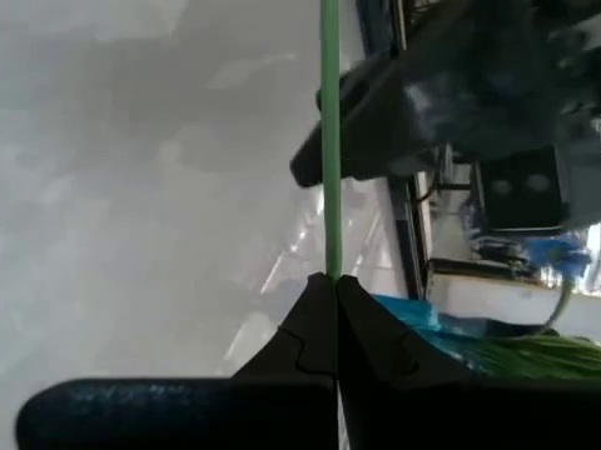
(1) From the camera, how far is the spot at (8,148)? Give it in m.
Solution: 0.125 metres.
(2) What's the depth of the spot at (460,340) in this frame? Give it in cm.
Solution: 37.5 centimetres.
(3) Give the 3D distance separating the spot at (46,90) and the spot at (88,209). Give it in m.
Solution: 0.044 metres.
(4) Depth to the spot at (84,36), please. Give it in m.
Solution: 0.143 metres.
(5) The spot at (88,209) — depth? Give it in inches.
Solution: 6.0 inches.
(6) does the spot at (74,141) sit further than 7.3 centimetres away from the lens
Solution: Yes.
